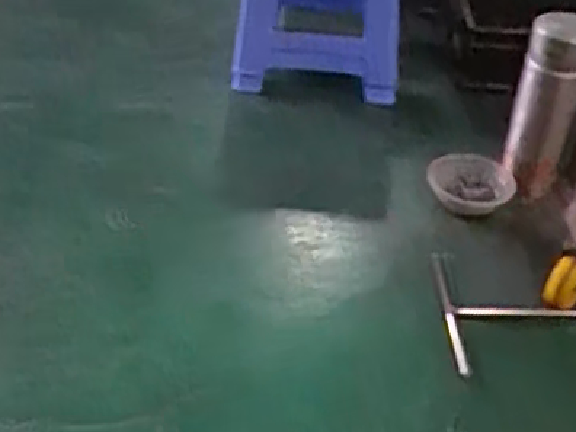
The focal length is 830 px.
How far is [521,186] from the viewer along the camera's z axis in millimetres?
1172

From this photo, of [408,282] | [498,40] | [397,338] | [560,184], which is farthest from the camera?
[498,40]

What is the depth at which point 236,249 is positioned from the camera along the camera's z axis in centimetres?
122.1

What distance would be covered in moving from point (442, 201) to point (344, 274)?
0.194 m

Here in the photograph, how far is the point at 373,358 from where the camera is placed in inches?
36.62

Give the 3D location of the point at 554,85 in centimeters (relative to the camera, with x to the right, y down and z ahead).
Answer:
(36.3, -17.8, 112.9)

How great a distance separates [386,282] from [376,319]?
0.255ft

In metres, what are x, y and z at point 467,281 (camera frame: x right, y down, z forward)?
(0.252, 0.092, 1.173)

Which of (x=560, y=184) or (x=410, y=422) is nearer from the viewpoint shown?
(x=410, y=422)

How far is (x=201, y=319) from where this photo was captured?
990mm

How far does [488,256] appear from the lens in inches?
46.00

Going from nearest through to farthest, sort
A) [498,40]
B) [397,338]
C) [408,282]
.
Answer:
1. [397,338]
2. [408,282]
3. [498,40]

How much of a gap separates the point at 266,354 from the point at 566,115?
551mm

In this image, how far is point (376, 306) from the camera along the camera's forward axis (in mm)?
1012

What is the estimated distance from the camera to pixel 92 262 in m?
1.004

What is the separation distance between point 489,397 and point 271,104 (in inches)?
26.40

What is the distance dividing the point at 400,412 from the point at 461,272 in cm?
34.6

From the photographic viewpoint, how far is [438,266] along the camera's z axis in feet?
3.436

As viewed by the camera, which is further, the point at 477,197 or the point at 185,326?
the point at 477,197

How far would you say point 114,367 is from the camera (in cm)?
96.2

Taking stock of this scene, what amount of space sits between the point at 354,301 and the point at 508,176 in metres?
0.318

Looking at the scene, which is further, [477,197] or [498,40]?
[498,40]

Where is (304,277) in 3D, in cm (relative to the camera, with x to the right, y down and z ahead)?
(2.1, 7.6, 103.5)
